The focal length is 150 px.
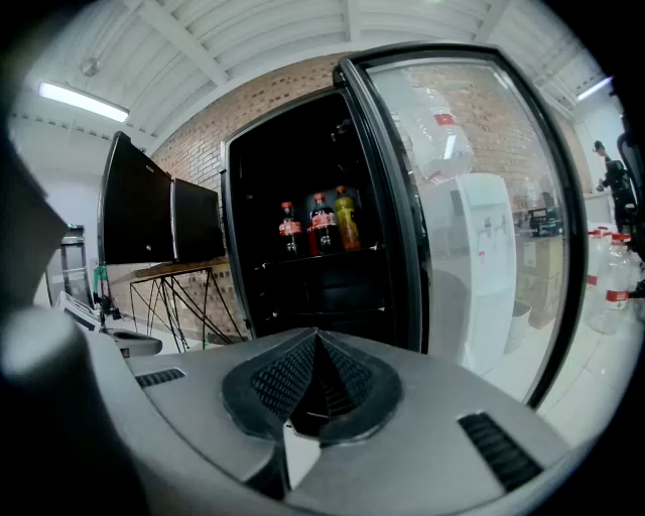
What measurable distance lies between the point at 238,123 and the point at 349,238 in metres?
1.35

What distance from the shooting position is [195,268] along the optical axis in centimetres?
55.3

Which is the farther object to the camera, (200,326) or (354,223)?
(200,326)

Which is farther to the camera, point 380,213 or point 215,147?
point 215,147

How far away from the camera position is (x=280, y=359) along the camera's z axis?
0.07 meters

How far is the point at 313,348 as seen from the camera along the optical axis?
0.10 m

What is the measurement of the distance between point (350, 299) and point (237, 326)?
1.02m

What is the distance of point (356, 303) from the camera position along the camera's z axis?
0.59 meters

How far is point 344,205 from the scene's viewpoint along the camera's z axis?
0.47m

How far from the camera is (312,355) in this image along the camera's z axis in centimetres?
9.9

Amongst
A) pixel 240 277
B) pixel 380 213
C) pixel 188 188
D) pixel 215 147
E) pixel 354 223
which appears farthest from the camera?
pixel 215 147

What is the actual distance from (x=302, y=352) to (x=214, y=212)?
3.656 feet

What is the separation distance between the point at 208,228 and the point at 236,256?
2.332ft

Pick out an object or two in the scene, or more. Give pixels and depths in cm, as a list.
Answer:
- yellow bottle (347, 218): 47.3 cm

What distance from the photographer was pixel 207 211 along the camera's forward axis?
811 mm

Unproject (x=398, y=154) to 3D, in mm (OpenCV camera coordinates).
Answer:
(100, -133, 168)

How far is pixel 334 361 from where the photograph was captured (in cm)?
9.0

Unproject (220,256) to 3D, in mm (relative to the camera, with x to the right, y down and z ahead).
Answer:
(-662, 10, 878)
